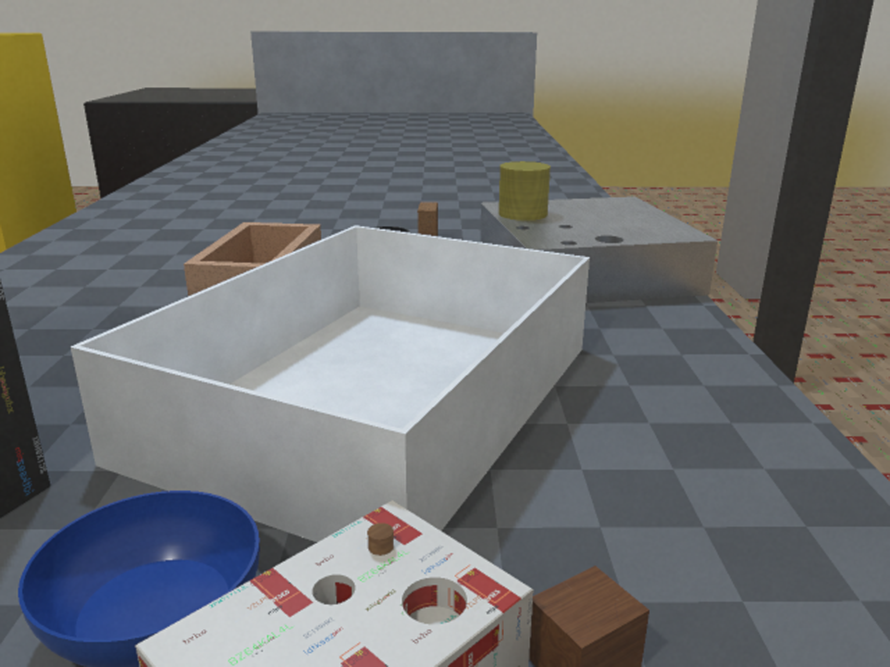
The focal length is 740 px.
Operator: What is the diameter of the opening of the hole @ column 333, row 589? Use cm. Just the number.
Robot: 1.5
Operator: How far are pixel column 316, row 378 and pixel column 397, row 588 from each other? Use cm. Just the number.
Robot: 26.5
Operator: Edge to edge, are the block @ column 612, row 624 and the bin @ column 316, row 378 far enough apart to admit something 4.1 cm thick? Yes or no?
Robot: Yes
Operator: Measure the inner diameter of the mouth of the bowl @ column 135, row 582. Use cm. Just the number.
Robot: 8.8
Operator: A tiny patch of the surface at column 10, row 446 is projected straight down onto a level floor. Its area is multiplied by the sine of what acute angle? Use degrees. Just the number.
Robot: 0
